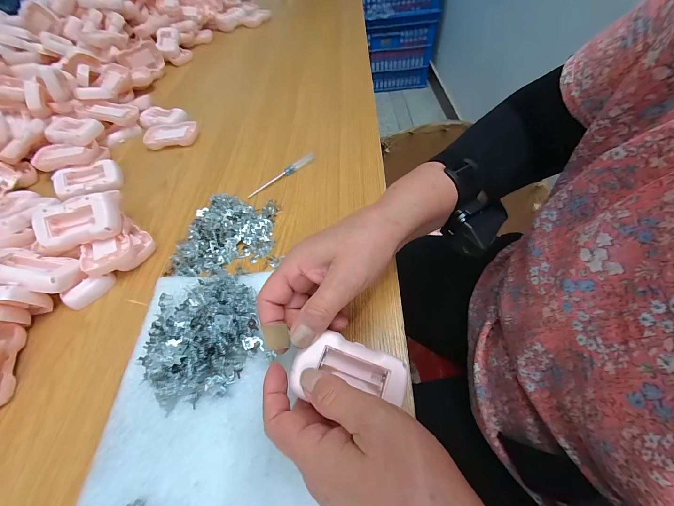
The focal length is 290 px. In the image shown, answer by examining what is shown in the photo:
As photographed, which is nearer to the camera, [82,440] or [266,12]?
[82,440]

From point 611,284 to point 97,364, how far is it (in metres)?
0.45

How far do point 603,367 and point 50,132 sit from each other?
779 millimetres

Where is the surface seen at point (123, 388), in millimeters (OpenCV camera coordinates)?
(-199, 126, 268)

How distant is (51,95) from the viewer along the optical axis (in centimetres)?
49.8

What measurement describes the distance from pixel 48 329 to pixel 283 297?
29.5 centimetres

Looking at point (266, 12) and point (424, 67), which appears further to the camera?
point (424, 67)

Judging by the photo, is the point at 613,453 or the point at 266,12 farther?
the point at 266,12

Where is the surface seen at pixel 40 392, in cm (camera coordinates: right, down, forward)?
(-29.0, 13.6, 28.1)

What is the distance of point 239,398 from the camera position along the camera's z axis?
0.25 m

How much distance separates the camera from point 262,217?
38.0cm

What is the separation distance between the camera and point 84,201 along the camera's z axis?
0.33 meters

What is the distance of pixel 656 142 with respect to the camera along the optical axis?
0.568 feet

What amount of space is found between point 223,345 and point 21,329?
0.25 metres

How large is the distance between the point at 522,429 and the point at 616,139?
0.26m

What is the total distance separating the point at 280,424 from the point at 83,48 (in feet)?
2.79

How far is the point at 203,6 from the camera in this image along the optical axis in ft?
2.65

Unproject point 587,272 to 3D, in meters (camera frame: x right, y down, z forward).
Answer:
(0.183, 0.014, 0.210)

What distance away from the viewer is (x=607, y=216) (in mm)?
196

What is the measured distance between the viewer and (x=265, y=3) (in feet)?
3.28

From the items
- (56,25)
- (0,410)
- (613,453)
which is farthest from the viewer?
(56,25)

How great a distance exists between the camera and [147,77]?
0.65 metres

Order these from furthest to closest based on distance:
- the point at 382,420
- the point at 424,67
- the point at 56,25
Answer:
the point at 424,67 > the point at 56,25 > the point at 382,420
